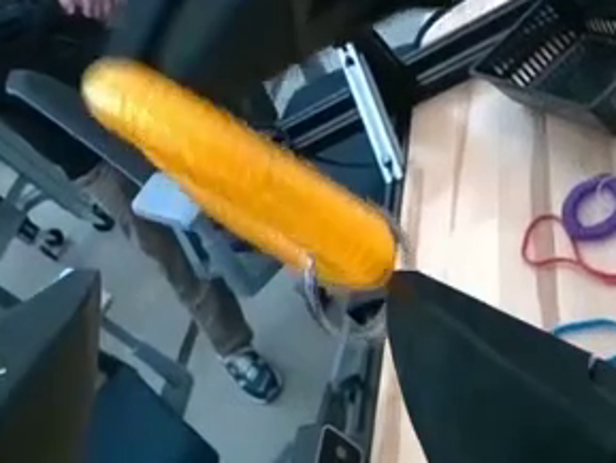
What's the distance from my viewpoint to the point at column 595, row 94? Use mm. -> 618 mm
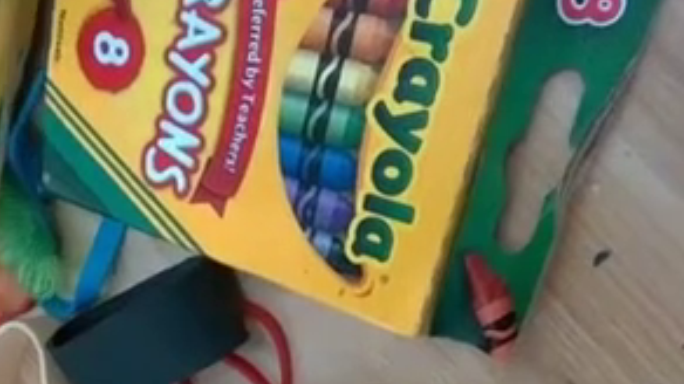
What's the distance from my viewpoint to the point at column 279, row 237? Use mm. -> 144 mm
